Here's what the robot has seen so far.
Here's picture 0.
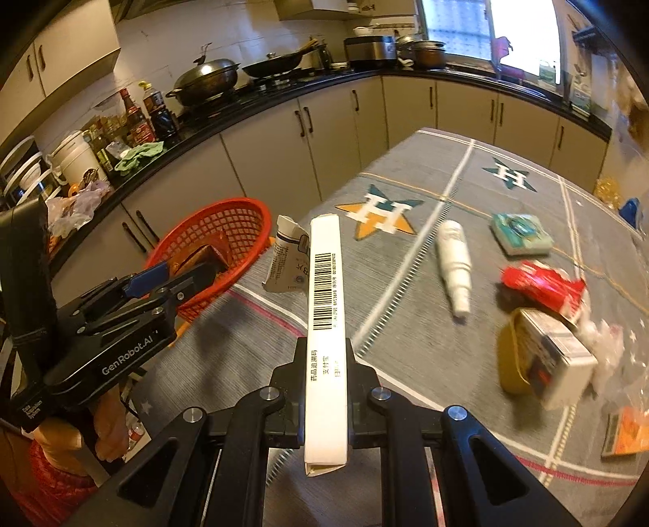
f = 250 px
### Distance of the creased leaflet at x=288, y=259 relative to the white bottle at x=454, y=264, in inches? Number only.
5.7

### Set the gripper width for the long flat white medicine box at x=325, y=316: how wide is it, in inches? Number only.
0.5

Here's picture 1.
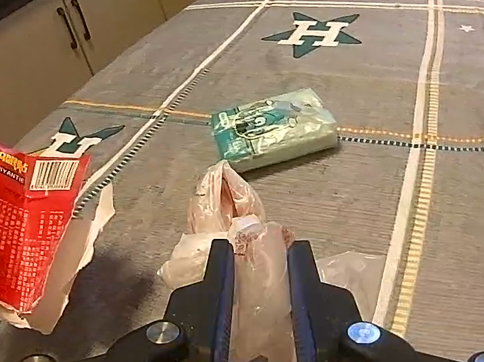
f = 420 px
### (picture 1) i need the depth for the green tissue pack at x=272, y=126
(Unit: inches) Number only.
10.3

